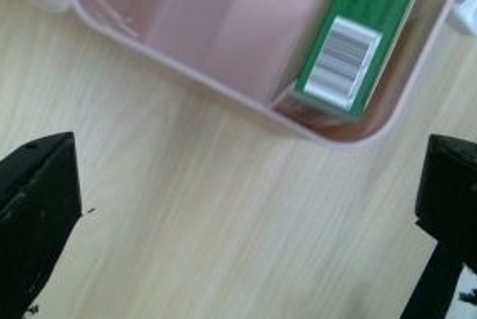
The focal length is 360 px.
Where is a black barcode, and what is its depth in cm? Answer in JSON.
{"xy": [349, 49], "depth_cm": 13.8}
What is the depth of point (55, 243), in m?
0.080
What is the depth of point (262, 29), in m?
0.284
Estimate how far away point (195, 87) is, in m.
0.277
